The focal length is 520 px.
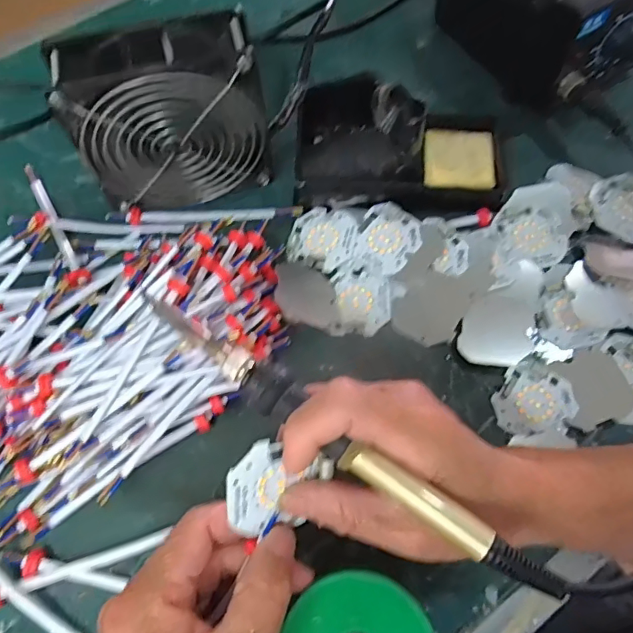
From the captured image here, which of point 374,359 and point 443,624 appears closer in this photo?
point 443,624

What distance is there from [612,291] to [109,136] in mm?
339

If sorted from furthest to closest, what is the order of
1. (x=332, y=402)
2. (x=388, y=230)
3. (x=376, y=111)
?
(x=388, y=230) → (x=376, y=111) → (x=332, y=402)

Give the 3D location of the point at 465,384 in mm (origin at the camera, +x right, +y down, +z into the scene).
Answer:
(96, 44, 336)

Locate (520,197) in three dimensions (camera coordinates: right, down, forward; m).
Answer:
(0.148, -0.086, 0.377)

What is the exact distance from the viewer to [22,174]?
0.405m

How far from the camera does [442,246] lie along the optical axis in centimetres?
36.2

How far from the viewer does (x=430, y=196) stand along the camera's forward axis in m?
0.381

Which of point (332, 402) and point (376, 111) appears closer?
point (332, 402)

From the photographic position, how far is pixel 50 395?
0.300 meters

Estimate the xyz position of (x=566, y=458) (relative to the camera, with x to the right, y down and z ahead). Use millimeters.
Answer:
(124, 71, 259)

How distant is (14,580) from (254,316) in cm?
19.8

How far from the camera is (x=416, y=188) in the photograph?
14.95 inches

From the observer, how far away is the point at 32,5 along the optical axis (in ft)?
4.931

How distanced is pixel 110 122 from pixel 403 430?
247mm

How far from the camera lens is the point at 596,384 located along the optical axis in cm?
32.9

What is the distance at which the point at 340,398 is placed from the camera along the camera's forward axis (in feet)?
0.642

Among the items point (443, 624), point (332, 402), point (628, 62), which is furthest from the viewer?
point (628, 62)

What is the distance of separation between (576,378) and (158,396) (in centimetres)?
26.0

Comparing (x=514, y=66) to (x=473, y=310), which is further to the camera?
(x=514, y=66)

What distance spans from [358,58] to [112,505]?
0.399m

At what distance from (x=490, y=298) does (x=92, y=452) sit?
0.270 m

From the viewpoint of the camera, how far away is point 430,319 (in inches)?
13.78
